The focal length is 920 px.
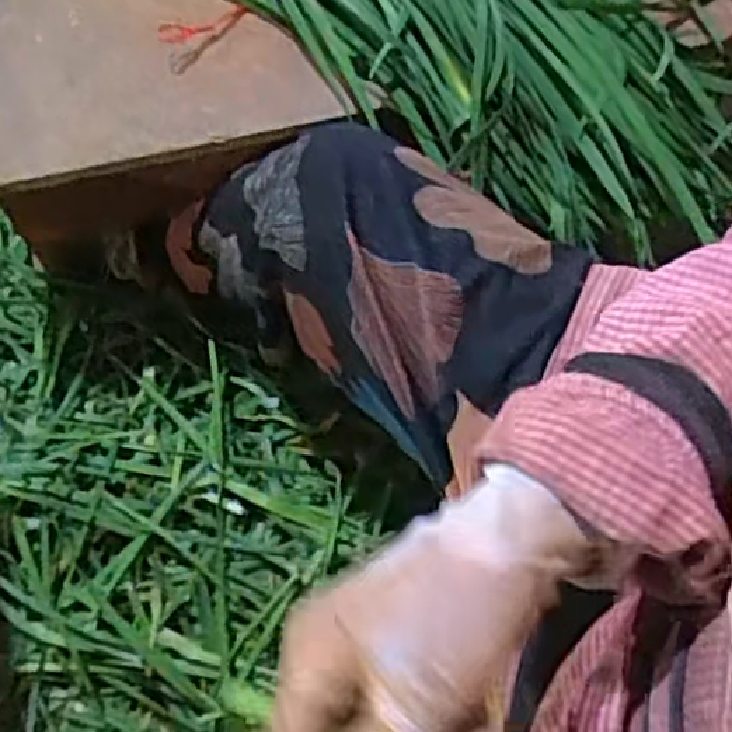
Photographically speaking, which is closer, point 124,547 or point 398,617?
point 398,617

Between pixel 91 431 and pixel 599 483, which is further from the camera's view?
pixel 91 431

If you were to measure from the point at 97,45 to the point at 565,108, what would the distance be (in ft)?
1.073

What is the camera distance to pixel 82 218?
0.731 meters

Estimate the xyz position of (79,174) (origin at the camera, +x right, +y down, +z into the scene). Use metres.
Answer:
(-0.190, -0.128, 0.611)

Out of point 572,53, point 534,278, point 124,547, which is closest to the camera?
point 534,278

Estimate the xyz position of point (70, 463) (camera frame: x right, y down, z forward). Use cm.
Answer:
(-22.2, 7.2, 71.5)

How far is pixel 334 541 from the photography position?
72.3cm

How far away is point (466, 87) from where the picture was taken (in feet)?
2.016

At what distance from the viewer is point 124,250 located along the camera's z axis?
0.782 m

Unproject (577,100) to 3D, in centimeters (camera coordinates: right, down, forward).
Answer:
(14.1, -17.7, 59.8)

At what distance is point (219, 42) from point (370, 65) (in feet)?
0.354

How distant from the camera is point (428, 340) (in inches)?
18.88

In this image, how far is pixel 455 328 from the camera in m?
0.472

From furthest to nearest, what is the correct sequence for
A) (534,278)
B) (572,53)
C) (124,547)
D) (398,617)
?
1. (124,547)
2. (572,53)
3. (534,278)
4. (398,617)

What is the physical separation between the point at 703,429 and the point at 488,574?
0.323 ft

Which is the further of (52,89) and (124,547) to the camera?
(124,547)

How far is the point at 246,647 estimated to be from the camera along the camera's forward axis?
28.13 inches

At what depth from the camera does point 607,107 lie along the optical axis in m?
0.599

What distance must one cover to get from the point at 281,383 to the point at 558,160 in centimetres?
30.3

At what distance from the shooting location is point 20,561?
0.713 m

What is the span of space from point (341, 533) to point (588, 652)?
0.325 metres

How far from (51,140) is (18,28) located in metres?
0.092
